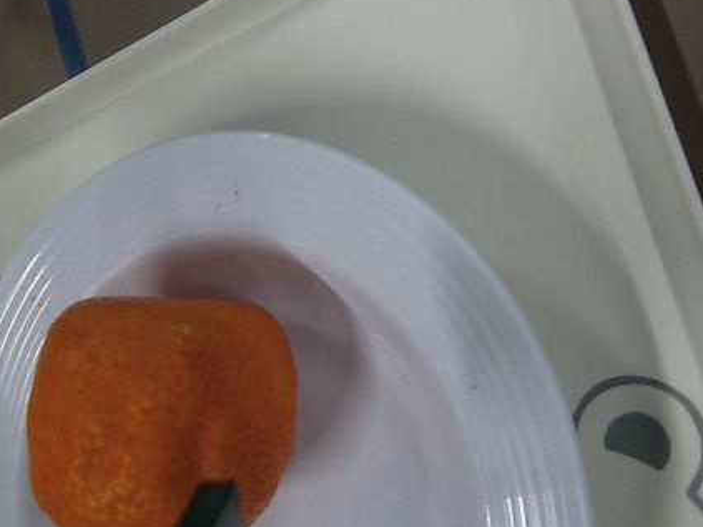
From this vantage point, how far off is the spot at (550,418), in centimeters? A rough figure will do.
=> Around 19 cm.
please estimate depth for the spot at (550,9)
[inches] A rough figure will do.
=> Around 8 in.
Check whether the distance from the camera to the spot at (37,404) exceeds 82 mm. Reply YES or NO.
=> YES.
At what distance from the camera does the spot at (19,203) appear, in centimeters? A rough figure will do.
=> Around 32 cm.
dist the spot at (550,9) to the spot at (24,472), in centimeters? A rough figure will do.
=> Around 23 cm.
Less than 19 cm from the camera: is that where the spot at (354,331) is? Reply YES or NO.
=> NO.
